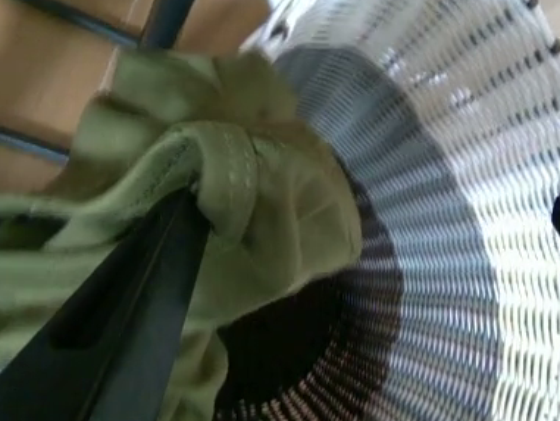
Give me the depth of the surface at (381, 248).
Roughly 60.5 cm

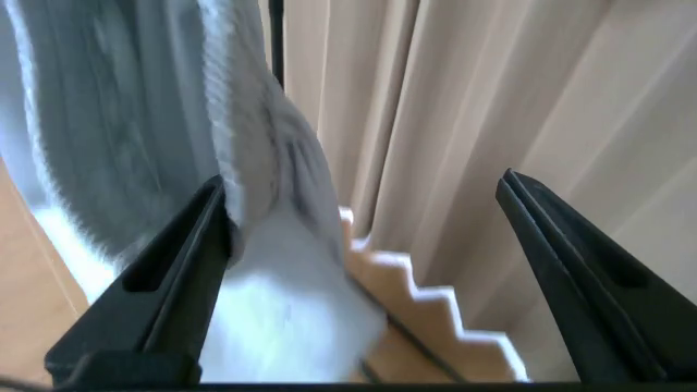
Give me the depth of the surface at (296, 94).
Roughly 89.8 cm

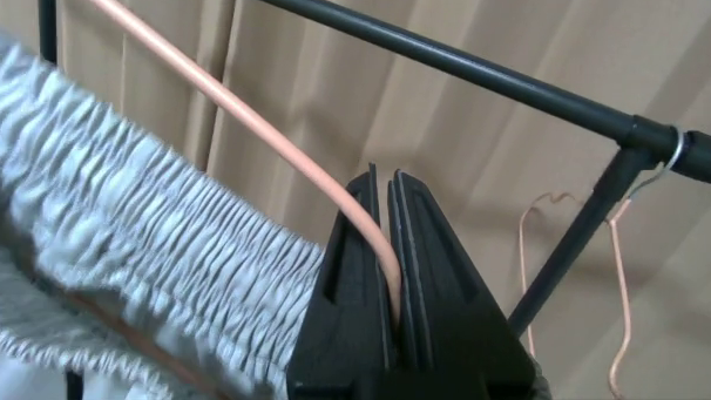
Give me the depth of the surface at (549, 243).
Roughly 57.4 cm

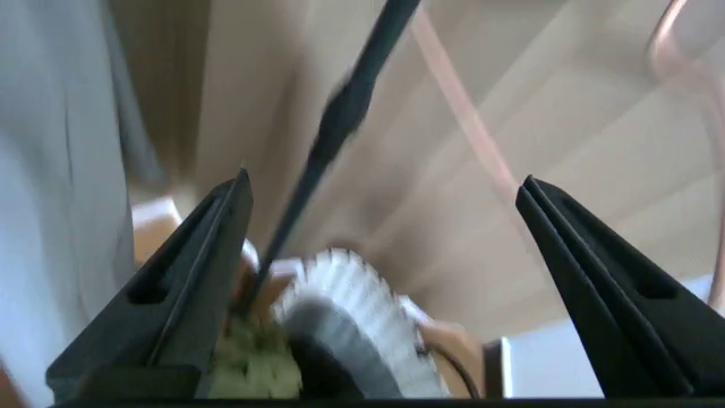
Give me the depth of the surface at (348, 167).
Roughly 72.7 cm

